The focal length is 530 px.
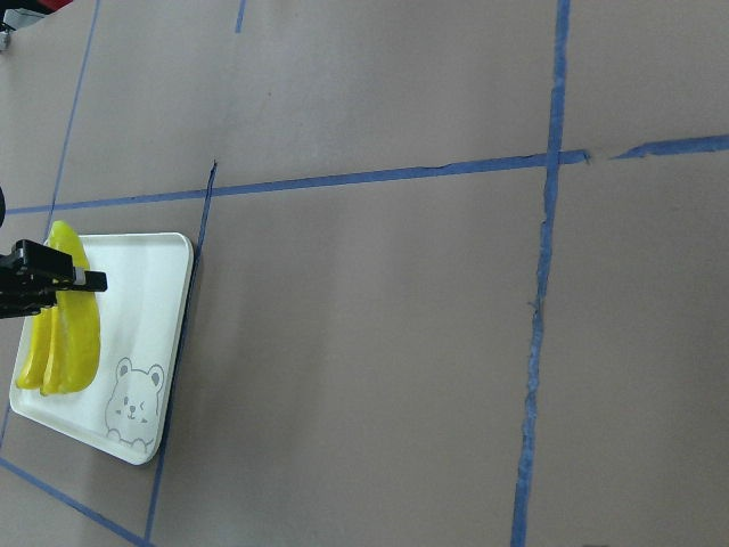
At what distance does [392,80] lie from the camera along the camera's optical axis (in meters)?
0.50

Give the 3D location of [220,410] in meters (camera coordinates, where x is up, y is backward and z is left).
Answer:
(-0.144, -0.545, 0.150)

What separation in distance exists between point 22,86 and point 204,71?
23.89 inches

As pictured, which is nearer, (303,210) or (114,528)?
(303,210)

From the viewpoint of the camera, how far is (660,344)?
33.0 centimetres

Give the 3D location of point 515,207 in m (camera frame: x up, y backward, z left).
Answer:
(0.049, -0.401, -0.114)

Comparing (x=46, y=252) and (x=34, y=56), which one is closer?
(x=46, y=252)

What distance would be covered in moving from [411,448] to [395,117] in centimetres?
29.0

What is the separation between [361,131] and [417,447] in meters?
0.29

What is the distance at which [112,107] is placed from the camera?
80.8cm

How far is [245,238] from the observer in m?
0.57

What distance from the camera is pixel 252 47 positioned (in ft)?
2.07

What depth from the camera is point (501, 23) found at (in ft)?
1.44

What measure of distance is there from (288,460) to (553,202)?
319mm

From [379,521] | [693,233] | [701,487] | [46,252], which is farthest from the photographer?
[46,252]

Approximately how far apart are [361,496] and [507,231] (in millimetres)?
243

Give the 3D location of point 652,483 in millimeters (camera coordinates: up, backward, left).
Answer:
(-128, -318, -173)

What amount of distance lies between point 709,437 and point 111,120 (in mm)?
834

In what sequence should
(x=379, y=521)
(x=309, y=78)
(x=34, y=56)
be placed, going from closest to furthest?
(x=379, y=521) → (x=309, y=78) → (x=34, y=56)

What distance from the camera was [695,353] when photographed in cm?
31.8

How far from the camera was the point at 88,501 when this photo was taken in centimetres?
64.5

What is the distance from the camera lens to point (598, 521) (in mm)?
330

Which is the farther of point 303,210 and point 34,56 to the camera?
point 34,56
